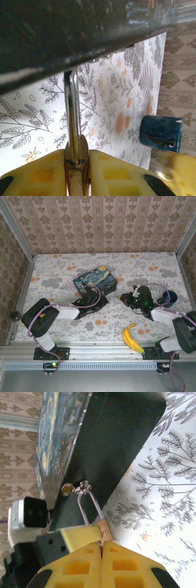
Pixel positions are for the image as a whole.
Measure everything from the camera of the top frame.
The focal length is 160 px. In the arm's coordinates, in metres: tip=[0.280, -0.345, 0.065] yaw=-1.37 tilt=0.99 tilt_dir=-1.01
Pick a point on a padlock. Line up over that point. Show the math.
Padlock: pixel (76, 165)
Spot straight below the gripper: (23, 137)
Error right in the image ~ -0.015 m (as if seen from straight overhead; perspective puts the point's pixel right of the landing spot)
Error up in the image ~ 0.005 m (as if seen from straight overhead; perspective puts the point's pixel below the landing spot)
Image right, in the arm's axes = (cos(yaw), sin(yaw)) = (cos(-1.37), sin(-1.37)) = (0.199, -0.980)
Image up, in the arm's axes = (-sin(yaw), cos(yaw)) = (0.980, 0.199)
Move = error right * image right + error up * image up = -0.015 * (0.199, -0.980) + 0.005 * (0.980, 0.199) = (0.002, 0.016) m
Goal = tip + move = (0.280, -0.345) + (0.002, 0.016) = (0.282, -0.329) m
Length of the move = sqrt(0.002**2 + 0.016**2) = 0.016 m
Lined up before the move (within 0.02 m)? 0.016 < 0.02, so yes
